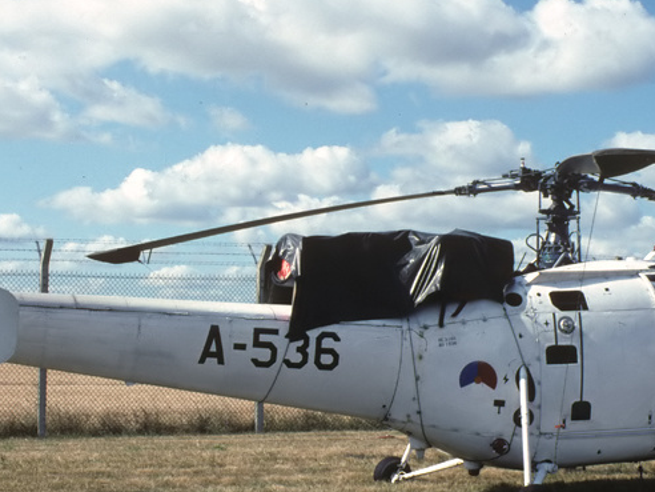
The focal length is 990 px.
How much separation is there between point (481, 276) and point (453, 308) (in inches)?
16.1

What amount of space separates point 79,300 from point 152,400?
49.8 feet

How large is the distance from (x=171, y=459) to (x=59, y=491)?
8.98 ft

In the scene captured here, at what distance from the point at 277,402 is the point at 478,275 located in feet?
7.35

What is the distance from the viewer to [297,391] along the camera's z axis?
29.2 ft

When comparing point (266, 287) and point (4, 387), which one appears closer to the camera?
point (266, 287)

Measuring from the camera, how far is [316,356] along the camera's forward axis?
8.91m

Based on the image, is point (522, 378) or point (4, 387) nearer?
point (522, 378)

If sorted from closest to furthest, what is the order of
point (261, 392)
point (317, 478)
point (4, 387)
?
1. point (261, 392)
2. point (317, 478)
3. point (4, 387)

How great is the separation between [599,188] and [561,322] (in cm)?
139

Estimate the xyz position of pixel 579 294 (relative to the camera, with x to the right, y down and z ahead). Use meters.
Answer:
(2.43, 0.48, 9.79)

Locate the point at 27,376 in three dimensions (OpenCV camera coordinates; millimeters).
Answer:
(-12273, 5315, 39709)

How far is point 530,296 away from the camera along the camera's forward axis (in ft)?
31.8

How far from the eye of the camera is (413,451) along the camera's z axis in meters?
10.5

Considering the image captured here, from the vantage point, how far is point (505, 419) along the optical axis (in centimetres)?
931

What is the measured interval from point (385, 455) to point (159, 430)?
4.30 metres

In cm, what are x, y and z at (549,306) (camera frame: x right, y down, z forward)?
(211, 58, 964)

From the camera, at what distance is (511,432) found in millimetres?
9314

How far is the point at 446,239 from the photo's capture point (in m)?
9.40

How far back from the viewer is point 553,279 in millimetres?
9934

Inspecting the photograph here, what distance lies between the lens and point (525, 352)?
9.40 metres

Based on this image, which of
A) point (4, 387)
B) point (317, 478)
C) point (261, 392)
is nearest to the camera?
point (261, 392)

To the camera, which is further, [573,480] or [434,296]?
[573,480]
